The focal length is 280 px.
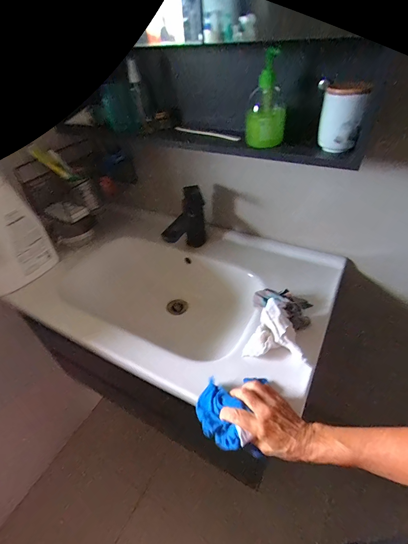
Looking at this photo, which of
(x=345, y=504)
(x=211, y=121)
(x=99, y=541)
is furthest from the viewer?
(x=345, y=504)

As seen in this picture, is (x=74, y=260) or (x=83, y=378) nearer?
(x=74, y=260)

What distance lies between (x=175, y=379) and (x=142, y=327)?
346 millimetres

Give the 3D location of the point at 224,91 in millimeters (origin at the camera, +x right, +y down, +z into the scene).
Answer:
(43, -381, 593)

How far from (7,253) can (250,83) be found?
2.183 feet

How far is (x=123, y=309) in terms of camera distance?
84.4 centimetres

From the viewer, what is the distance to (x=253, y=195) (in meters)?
0.736

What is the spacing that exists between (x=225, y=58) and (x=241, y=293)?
1.715 ft

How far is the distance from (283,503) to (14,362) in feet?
3.024

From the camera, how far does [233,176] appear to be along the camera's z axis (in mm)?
722

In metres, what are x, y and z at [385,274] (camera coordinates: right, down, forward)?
(0.446, 0.007, 0.690)

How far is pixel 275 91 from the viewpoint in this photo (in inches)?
20.05

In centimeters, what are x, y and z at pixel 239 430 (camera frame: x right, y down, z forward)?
(5.3, 23.4, 41.5)

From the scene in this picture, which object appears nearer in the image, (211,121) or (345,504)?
(211,121)

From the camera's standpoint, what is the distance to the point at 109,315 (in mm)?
834

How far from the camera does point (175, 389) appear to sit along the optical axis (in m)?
0.512

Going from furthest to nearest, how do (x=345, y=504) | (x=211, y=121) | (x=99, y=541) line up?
1. (x=345, y=504)
2. (x=99, y=541)
3. (x=211, y=121)

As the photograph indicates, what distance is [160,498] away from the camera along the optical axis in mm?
852

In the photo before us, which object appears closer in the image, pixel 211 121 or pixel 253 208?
pixel 211 121

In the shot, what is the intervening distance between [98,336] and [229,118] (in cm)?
55.4

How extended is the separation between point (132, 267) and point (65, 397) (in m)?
0.441

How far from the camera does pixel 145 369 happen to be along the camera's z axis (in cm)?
54.4

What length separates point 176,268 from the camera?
2.724 ft
